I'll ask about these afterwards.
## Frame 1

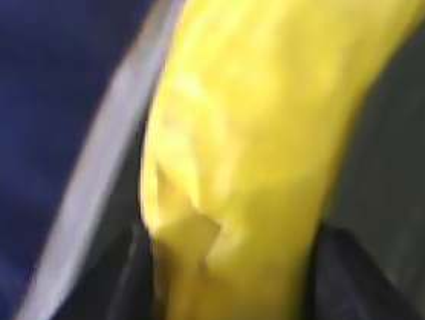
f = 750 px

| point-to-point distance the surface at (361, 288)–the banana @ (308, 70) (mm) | 28 |
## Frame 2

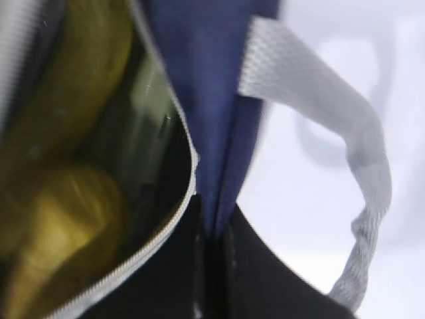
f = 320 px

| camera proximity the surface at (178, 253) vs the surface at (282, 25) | surface at (178, 253) |
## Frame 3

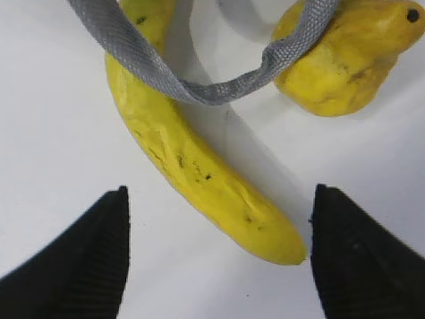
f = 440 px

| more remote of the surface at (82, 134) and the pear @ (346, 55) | surface at (82, 134) |
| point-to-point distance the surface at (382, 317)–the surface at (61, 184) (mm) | 243 |
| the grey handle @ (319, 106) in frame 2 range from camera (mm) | 233 |
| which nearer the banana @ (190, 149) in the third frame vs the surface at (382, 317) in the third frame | surface at (382, 317) in the third frame |
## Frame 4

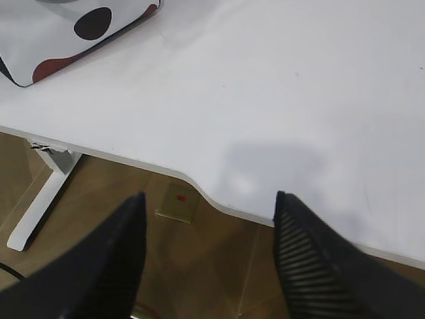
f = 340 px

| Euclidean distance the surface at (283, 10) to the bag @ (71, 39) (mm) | 301 |
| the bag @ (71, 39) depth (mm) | 433 |
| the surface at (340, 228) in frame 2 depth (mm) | 231 |
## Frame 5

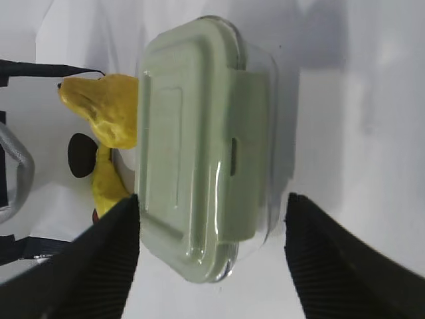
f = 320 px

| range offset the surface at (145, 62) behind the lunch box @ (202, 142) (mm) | 51 |
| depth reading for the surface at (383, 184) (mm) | 151 |
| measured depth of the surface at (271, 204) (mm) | 205 |
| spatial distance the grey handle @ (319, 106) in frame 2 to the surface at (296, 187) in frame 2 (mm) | 61 |
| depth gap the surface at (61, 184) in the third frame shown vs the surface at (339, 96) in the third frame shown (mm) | 65 |
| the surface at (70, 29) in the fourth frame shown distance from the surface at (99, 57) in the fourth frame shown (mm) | 56 |
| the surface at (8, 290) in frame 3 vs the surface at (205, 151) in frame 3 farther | surface at (205, 151) in frame 3 |
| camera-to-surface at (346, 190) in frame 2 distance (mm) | 229 |
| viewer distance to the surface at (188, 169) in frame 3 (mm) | 236 |
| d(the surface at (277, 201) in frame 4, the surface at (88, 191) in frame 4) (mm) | 1266 |
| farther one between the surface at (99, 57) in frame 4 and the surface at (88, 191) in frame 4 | surface at (88, 191) in frame 4 |
